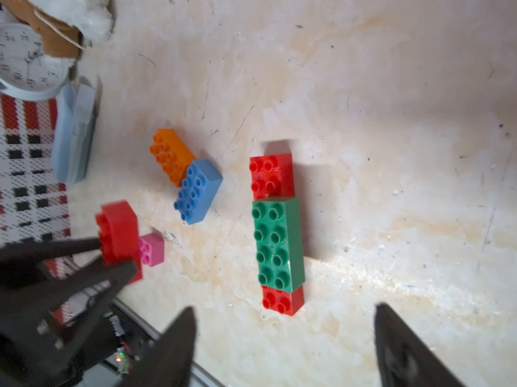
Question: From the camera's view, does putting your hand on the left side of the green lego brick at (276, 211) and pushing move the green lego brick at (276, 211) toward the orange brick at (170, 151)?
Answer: no

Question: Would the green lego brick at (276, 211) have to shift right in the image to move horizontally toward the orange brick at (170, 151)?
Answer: no

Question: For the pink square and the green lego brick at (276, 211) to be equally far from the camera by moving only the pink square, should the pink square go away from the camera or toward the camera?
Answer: toward the camera

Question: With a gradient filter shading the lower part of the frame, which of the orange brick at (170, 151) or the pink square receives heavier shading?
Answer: the pink square

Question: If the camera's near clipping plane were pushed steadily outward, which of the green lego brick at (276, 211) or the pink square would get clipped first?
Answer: the green lego brick

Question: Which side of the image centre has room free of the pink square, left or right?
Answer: right

